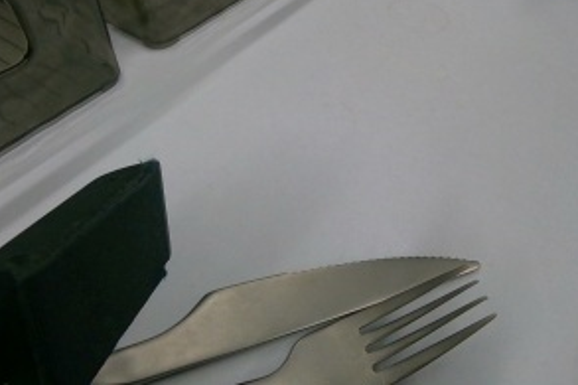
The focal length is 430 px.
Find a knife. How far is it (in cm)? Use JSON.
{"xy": [255, 310], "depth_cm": 14.2}
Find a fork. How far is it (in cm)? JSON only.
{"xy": [342, 354], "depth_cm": 13.5}
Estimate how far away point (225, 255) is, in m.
0.154
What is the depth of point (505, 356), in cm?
14.1
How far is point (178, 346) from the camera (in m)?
0.132
